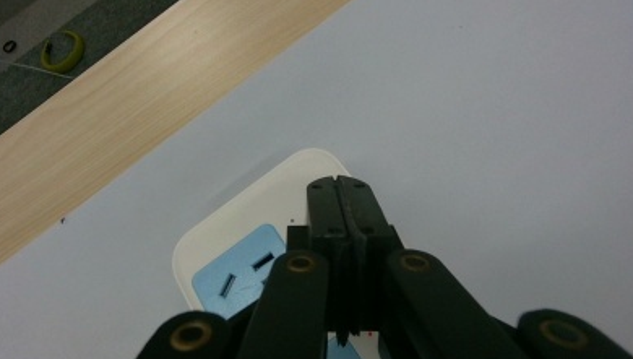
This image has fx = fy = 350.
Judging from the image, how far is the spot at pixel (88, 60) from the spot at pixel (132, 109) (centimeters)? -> About 121 centimeters.
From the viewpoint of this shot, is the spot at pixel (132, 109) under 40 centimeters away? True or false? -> True.
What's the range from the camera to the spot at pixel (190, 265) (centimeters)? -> About 12 centimeters.
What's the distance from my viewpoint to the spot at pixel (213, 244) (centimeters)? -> About 12 centimeters.
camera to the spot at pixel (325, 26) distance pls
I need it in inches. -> About 7 inches.
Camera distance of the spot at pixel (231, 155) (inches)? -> About 6 inches.
